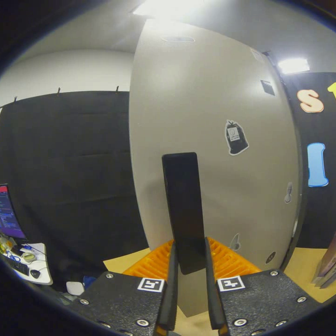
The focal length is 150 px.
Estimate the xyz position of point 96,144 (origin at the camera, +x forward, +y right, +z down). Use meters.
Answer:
(1.063, -0.553, -0.209)

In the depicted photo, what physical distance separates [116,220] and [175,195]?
1.121m

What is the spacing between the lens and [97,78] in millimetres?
1062

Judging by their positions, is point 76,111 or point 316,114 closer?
point 316,114

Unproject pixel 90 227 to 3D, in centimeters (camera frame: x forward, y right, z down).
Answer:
(96.4, -60.0, 48.6)

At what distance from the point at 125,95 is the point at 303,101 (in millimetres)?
1394

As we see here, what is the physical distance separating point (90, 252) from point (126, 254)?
30.5 cm

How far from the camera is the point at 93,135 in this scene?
1054mm

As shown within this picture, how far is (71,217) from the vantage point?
2.952 ft

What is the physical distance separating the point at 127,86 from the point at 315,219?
1884 mm

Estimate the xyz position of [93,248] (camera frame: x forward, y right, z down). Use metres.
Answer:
(0.936, -0.621, 0.690)

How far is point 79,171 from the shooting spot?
0.980m

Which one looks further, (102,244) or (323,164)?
(102,244)

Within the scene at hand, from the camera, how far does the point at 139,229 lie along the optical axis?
1156mm

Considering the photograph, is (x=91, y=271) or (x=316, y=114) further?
(x=91, y=271)

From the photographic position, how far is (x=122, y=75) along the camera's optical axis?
1197mm

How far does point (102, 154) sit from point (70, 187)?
370 millimetres

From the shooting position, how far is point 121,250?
1048 mm

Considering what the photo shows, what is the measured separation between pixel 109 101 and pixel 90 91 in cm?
21.6

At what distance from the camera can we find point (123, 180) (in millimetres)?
1150

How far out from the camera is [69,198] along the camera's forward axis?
36.00 inches
